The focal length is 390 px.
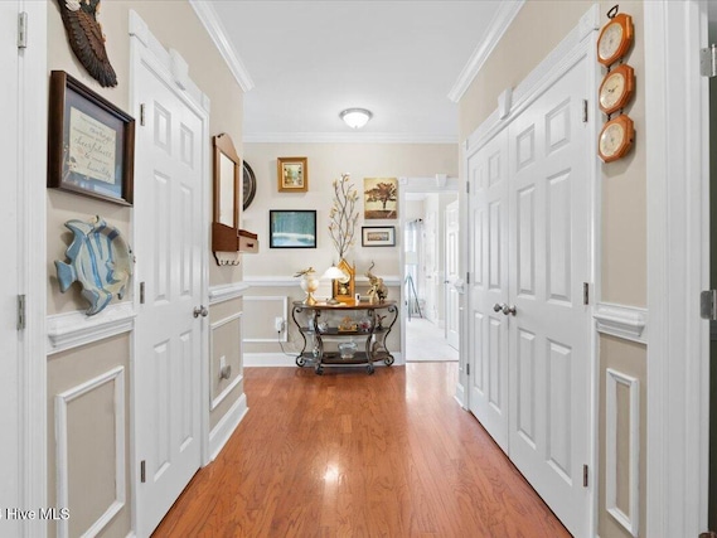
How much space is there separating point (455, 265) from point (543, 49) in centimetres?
412

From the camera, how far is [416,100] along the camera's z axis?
3485 mm

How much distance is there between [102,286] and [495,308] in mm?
1976

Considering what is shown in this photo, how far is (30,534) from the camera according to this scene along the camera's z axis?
3.28ft

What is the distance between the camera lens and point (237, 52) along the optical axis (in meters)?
2.70

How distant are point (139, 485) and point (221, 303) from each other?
118 centimetres

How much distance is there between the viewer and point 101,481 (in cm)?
132

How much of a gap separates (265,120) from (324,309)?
200cm

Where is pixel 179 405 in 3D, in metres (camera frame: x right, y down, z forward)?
(-0.86, 0.66, 1.90)

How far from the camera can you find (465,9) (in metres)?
2.26

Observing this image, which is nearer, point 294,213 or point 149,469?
point 149,469

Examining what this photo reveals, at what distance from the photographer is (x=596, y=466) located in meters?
1.49

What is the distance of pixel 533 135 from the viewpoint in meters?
1.96

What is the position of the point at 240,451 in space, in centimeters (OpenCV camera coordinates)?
(-71, 110, 237)

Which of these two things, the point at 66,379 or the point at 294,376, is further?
the point at 294,376

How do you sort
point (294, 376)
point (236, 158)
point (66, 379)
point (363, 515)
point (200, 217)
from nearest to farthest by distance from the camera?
point (66, 379), point (363, 515), point (200, 217), point (236, 158), point (294, 376)

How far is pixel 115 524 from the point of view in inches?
54.9

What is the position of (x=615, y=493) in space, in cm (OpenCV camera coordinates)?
(92, 80, 141)

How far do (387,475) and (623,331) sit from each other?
1.37 metres

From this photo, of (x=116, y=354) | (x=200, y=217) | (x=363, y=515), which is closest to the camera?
(x=116, y=354)

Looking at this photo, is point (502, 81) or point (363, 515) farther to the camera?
point (502, 81)

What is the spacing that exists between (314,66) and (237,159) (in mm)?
893

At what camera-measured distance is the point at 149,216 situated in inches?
62.9
